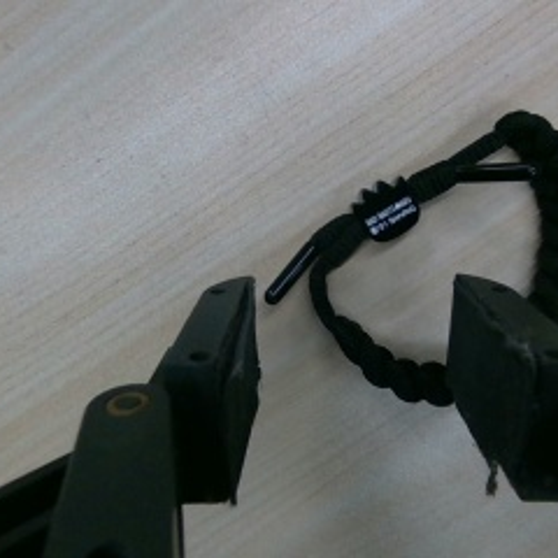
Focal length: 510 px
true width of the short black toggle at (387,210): 0.013 m
